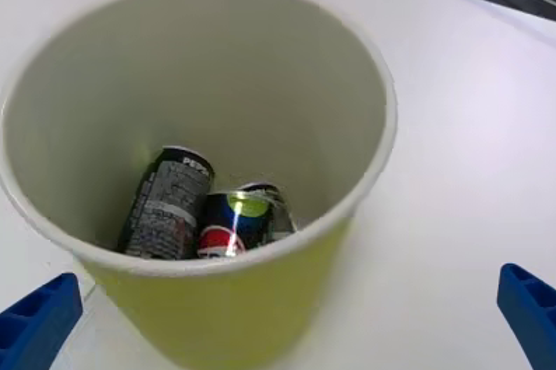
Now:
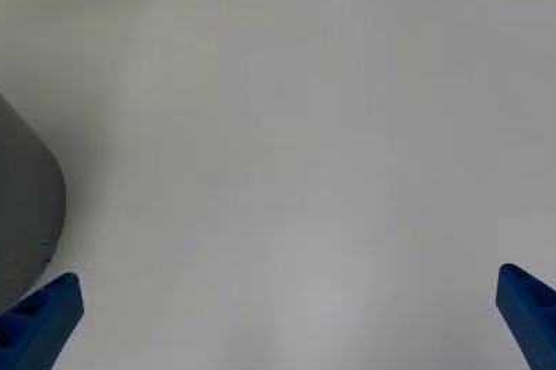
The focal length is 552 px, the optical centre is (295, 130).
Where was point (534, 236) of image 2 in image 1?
out of view
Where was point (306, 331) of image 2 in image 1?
out of view
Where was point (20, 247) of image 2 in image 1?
out of view
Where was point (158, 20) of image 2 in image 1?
out of view
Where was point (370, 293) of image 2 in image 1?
out of view
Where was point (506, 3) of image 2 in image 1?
out of view
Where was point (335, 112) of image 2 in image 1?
out of view
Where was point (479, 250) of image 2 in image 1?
out of view
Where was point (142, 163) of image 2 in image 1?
out of view
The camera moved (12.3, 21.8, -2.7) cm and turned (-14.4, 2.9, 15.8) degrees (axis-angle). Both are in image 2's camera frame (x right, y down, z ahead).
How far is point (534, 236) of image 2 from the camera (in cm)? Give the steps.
In image 1: out of view, so can't triangulate
Estimated depth ≈ 35.0 cm
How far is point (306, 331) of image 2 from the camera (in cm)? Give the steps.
In image 1: out of view, so can't triangulate
Estimated depth ≈ 33.8 cm
